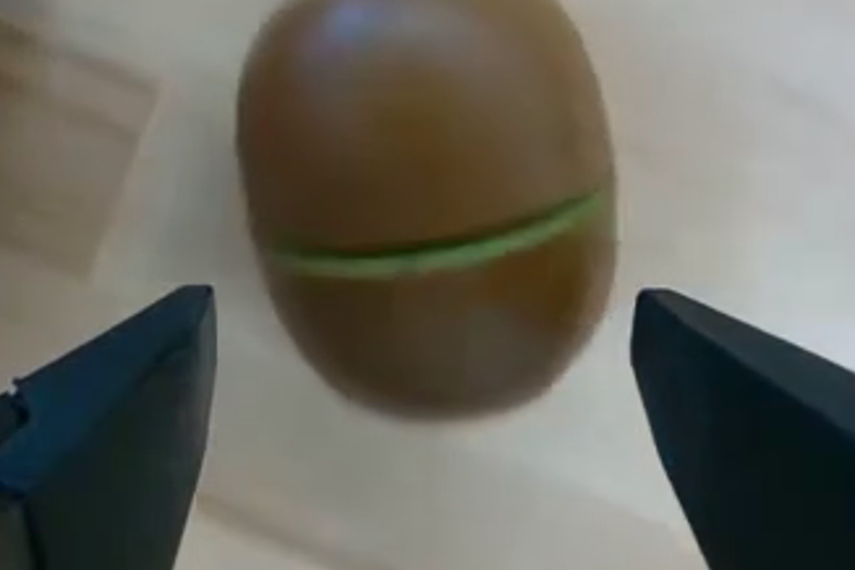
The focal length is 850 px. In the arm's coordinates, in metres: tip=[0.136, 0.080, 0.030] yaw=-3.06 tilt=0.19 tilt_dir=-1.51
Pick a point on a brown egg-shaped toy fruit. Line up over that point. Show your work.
Brown egg-shaped toy fruit: pixel (427, 168)
Going straight down, the gripper lands at: (419, 292)
Offset right in the image ≈ 0.001 m
Offset up in the image ≈ 0.018 m
Image right, in the arm's axes = (cos(yaw), sin(yaw)) = (cos(-3.06), sin(-3.06)) = (-0.997, -0.082)
Image up, in the arm's axes = (-sin(yaw), cos(yaw)) = (0.082, -0.997)
Move = offset right × image right + offset up × image up = 0.001 × (-0.997, -0.082) + 0.018 × (0.082, -0.997) = (0.000, -0.018) m
New position = tip + move = (0.136, 0.080) + (0.000, -0.018) = (0.136, 0.062) m
Length of the move = √(0.000² + (-0.018)²) = 0.018 m
Lined up before the move (within 0.02 m)? 0.018 < 0.02, so yes
